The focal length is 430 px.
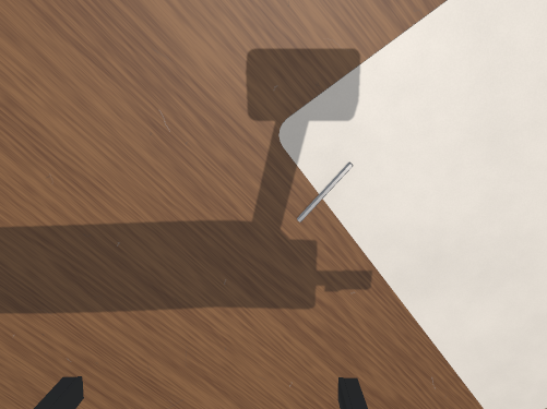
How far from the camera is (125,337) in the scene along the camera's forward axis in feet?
0.968

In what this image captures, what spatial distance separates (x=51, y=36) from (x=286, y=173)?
0.137 metres

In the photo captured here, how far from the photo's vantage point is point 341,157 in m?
0.232

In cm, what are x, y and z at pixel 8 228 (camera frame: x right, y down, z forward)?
(-16.2, 1.5, 26.4)

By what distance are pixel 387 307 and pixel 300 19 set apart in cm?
17.8

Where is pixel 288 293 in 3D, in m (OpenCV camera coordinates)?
(0.010, 0.057, 0.272)

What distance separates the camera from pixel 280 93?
0.221m

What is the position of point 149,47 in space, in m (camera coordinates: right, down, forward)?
(-0.062, -0.078, 0.216)

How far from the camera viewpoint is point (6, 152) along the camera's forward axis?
243 mm

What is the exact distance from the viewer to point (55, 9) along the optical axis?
21.1 centimetres

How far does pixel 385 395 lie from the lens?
304mm

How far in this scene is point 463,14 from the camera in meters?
0.200

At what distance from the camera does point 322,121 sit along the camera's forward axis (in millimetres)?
224

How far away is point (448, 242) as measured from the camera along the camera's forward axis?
24.9cm

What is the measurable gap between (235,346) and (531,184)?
20.8 cm
